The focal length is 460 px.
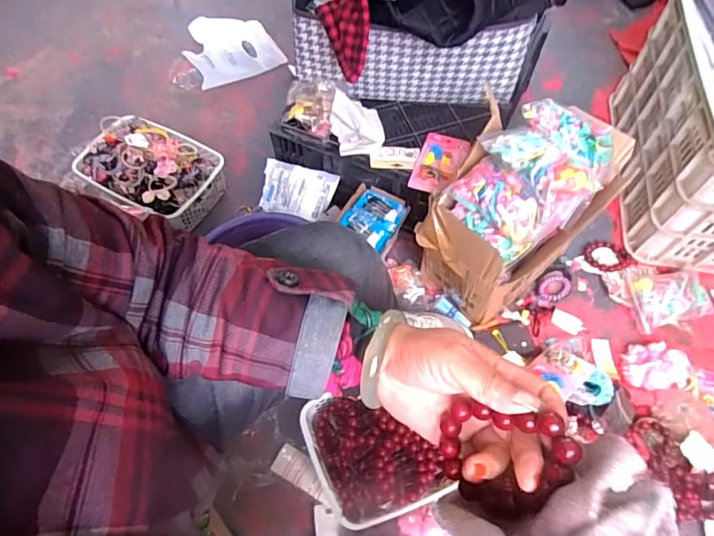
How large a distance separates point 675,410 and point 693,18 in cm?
69.0

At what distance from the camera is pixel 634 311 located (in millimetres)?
893

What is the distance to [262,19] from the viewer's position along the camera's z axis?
4.565ft

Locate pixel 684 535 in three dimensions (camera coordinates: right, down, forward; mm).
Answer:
(501, 411, 740)

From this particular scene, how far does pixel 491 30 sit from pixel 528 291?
1.567 ft

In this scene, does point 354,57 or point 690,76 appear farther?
point 690,76

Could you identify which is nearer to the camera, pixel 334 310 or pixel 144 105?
pixel 334 310

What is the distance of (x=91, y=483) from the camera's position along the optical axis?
0.766 feet

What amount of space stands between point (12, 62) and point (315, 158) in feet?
3.879

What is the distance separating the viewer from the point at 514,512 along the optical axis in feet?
0.952

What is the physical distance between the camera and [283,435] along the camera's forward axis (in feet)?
2.574

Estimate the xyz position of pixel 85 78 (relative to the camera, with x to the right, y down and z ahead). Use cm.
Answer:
(-81.6, -56.7, 134.7)

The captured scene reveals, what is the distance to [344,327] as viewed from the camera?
338 mm

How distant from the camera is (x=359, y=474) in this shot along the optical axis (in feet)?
2.304

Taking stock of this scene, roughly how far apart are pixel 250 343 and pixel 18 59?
5.431 feet

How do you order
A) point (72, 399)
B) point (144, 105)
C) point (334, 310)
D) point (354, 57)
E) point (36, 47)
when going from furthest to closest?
1. point (36, 47)
2. point (144, 105)
3. point (354, 57)
4. point (334, 310)
5. point (72, 399)

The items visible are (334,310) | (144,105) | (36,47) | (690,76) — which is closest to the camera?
(334,310)

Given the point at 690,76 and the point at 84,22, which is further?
the point at 84,22

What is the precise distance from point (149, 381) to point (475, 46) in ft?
2.366

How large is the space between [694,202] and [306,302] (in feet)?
2.511

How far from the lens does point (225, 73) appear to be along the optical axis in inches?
48.47

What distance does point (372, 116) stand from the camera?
0.852 metres

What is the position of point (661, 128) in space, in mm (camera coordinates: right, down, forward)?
(580, -267, 917)
